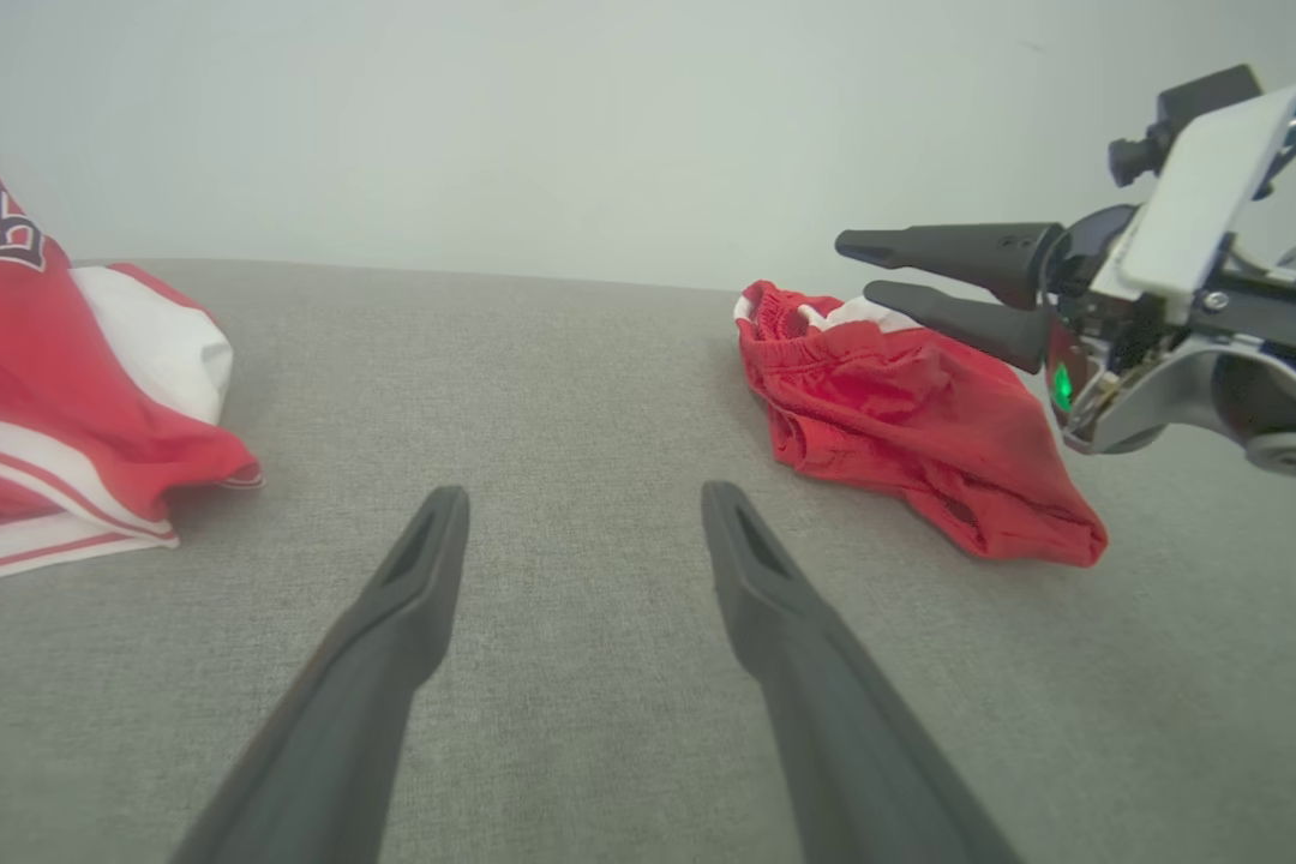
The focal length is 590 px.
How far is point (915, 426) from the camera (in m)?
0.26
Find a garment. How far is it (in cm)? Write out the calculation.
Pixel: (907, 418)
Endpoints: (739, 340), (1088, 505)
Size in pixels = sqrt((1088 - 739)^2 + (505 - 340)^2) = 386 px
Real size: about 17.1 cm
Distance = focal length * real size / size in pixels = 590 * 17.1 / 386 = 26.1 cm
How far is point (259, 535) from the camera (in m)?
0.21
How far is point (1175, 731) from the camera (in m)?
0.22
